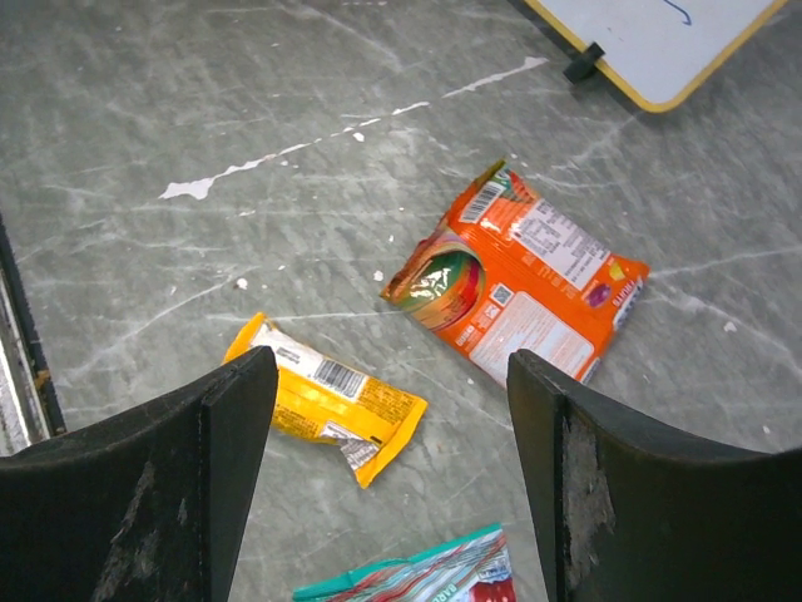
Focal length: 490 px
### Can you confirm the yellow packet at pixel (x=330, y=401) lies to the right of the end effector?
no

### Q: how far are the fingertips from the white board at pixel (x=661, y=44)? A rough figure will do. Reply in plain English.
362 mm from the fingertips.

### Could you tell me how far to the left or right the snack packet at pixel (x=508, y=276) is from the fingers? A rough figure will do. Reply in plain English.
Around 67 mm right.

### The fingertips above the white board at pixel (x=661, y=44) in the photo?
No.

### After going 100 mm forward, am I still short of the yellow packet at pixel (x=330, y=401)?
no

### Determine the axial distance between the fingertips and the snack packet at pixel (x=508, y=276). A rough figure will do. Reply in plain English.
136 mm.

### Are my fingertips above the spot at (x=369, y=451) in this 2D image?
Yes.

